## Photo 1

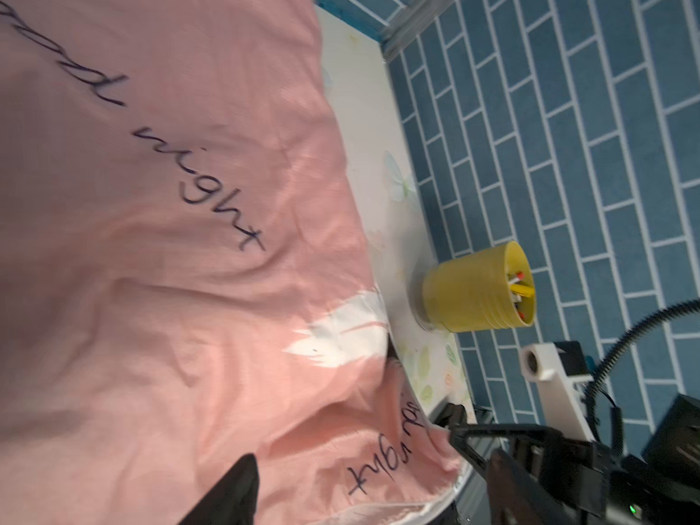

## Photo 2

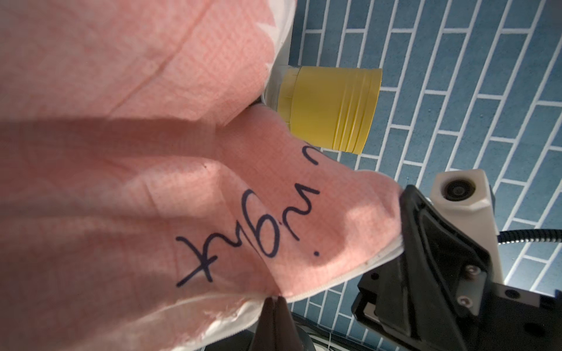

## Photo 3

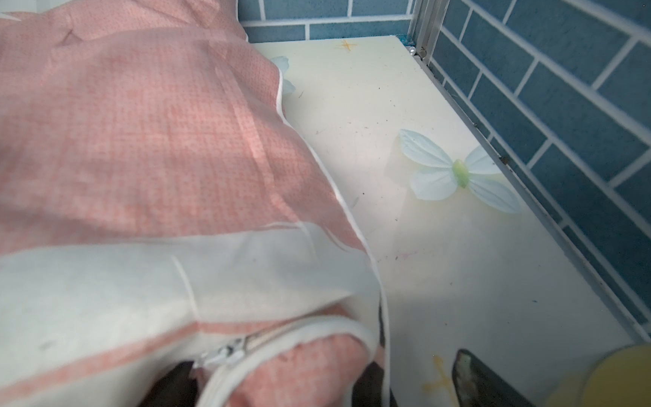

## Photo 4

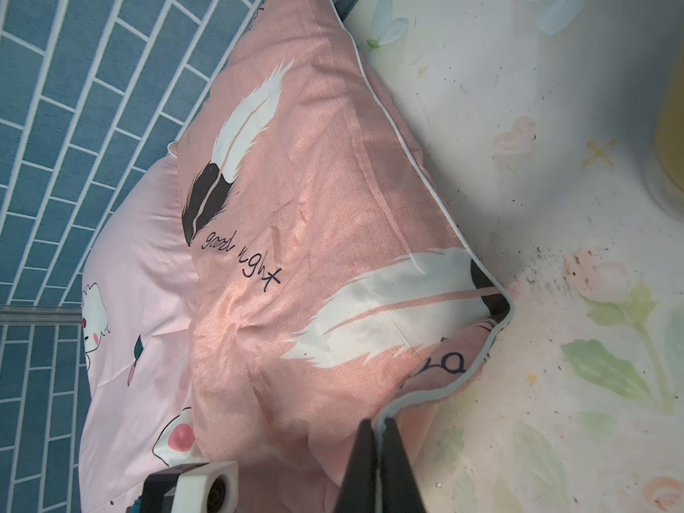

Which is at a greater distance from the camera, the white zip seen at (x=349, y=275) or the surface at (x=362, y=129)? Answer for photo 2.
The surface at (x=362, y=129) is the farther one.
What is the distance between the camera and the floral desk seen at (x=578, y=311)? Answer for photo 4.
About 201 mm from the camera.
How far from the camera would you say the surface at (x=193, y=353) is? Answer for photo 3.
Estimated at 72 mm.
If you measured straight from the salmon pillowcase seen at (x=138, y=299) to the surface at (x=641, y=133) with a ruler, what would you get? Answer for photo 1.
It comes to 574 mm.
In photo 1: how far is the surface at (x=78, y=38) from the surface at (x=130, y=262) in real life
Around 121 mm, point to point.
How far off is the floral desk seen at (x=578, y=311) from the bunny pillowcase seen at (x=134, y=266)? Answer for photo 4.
Estimated: 583 mm.
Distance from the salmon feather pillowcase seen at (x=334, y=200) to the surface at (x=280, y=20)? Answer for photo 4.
Roughly 273 mm.
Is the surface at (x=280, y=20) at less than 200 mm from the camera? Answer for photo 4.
No.
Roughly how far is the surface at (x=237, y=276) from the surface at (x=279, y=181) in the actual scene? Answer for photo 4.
That's roughly 111 mm.
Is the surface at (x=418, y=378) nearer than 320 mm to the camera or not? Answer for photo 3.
Yes.
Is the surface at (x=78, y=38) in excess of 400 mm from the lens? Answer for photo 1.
No.
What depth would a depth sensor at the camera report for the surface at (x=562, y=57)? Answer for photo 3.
The depth is 255 mm.
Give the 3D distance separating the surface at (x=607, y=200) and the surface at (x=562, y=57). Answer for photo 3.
131 mm or so.
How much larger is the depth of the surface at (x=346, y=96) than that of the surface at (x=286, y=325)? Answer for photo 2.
I'd say 188 mm.
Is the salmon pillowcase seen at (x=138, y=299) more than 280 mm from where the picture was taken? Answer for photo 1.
No.
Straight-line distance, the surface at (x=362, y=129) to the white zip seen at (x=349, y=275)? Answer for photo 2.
Estimated: 213 mm.
